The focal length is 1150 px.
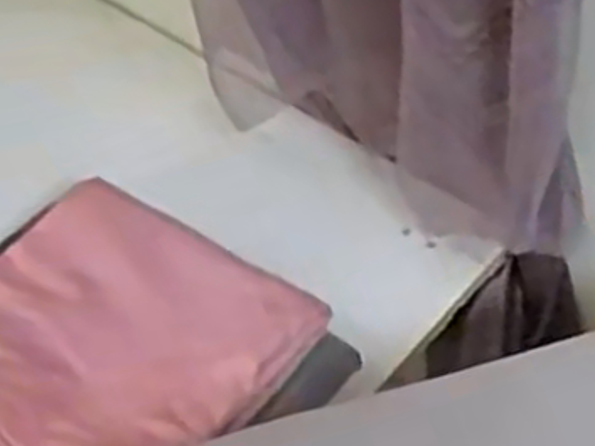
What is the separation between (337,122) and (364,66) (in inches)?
2.92

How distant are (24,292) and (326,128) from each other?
286mm

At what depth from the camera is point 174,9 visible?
1.294 m

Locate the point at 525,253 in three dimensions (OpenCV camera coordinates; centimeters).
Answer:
(17.6, 2.3, 88.5)

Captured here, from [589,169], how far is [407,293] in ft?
0.713

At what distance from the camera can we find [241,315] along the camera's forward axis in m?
0.877

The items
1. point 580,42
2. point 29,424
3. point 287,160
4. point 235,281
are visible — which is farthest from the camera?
point 287,160

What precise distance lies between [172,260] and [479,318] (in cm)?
27.6

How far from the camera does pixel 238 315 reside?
0.875 metres

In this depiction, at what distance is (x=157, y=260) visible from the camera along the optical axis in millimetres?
919

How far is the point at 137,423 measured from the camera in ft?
2.709

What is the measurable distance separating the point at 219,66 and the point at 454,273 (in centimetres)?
26.2

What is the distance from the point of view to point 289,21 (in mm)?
908

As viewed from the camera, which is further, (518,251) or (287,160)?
(287,160)

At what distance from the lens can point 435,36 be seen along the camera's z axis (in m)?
0.793

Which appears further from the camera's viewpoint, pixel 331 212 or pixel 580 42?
pixel 331 212

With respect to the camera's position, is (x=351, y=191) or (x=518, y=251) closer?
(x=518, y=251)

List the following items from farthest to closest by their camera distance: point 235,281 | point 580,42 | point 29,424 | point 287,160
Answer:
1. point 287,160
2. point 235,281
3. point 29,424
4. point 580,42

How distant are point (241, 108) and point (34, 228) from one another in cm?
20.2

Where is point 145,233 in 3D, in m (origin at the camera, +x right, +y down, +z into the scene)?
(-0.122, 0.009, 0.938)

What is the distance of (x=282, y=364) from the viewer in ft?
2.777

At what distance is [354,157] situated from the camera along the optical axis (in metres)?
0.985

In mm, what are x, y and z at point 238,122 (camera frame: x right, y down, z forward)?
(-51, -87, 1011)
